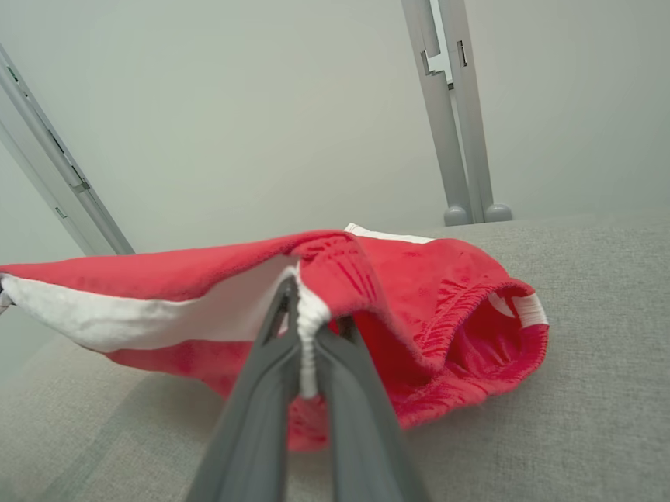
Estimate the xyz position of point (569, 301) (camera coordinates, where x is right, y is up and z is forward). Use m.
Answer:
(0.149, -0.032, 0.259)

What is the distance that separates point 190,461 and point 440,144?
0.590 meters

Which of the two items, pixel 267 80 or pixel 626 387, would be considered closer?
pixel 626 387

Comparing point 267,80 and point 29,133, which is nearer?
point 267,80

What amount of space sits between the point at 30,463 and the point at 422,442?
0.325 m

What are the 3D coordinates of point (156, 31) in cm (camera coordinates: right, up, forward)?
(-35.7, 44.2, 73.3)

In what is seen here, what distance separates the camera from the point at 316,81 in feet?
2.213

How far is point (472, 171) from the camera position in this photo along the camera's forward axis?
2.161ft

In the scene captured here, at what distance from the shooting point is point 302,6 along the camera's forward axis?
0.614m

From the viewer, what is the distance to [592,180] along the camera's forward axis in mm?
593

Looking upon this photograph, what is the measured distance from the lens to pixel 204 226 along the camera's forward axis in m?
1.005

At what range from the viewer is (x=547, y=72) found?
1.776ft

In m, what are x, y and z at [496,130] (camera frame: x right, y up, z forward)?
(0.242, 0.182, 0.608)

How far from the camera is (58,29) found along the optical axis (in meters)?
0.817

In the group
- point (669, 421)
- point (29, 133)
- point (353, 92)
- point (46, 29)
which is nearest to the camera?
point (669, 421)

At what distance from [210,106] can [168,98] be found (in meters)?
0.117

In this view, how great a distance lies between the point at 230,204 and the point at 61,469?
0.710 m

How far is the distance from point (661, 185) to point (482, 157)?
0.765ft

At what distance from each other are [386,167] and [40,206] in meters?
0.998

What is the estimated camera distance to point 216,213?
95.8 cm

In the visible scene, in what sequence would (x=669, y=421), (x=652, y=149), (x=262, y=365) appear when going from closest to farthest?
(x=262, y=365) < (x=669, y=421) < (x=652, y=149)

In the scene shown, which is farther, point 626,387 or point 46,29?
point 46,29

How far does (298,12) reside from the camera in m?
0.621
